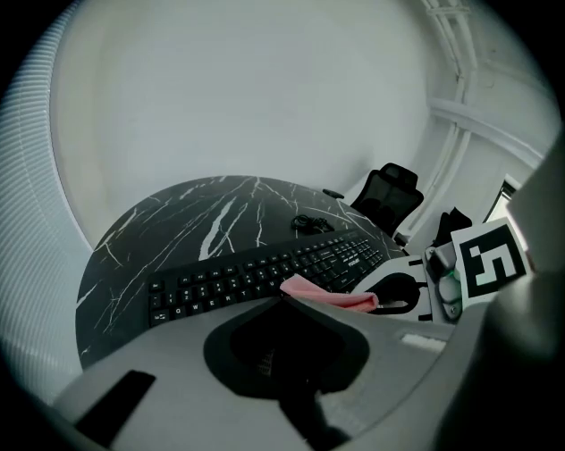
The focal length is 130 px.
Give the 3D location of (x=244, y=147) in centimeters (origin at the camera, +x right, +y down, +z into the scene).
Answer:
(-21.4, -44.1, 68.7)

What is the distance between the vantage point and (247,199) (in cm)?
38.3

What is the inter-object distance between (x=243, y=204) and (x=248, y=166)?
51.4cm

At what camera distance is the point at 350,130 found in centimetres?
81.5

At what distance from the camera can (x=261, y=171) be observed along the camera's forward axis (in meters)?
0.80

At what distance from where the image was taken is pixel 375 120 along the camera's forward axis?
2.628ft

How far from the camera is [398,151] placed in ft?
3.57

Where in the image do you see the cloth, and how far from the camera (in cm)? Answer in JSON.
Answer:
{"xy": [324, 294], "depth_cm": 13.9}

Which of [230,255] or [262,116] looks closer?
[230,255]

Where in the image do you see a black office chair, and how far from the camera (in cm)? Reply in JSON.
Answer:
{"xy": [388, 190], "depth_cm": 95.3}

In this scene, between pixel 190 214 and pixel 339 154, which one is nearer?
pixel 190 214

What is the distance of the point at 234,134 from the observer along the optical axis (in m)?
0.63

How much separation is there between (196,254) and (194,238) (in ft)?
0.13

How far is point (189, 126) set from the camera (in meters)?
0.52

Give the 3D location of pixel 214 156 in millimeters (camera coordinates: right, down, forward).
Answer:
(-379, -384, 657)

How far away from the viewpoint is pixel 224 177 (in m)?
0.50

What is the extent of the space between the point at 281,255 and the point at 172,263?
0.562ft

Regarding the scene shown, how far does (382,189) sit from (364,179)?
8.56 inches

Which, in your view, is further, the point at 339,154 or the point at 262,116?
the point at 339,154
